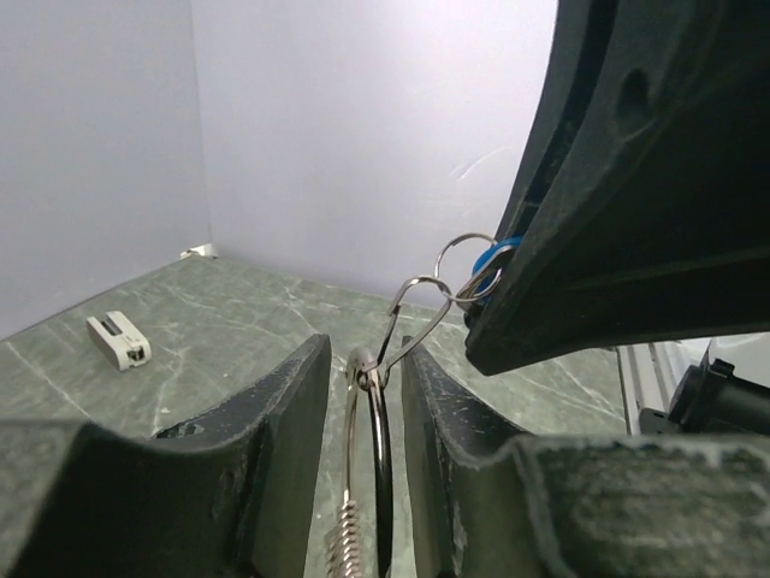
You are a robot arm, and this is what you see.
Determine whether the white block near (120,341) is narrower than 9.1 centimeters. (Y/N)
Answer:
Y.
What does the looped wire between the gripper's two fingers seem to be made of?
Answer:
Shiny metal
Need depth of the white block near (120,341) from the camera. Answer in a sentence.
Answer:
In camera coordinates, the white block near (120,341) has a depth of 53.2 centimeters.
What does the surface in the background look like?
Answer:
Grey-green with pale marble-like veins
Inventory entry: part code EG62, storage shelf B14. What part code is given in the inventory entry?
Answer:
The part code given is EG62.
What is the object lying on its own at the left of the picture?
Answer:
A small white box-shaped device
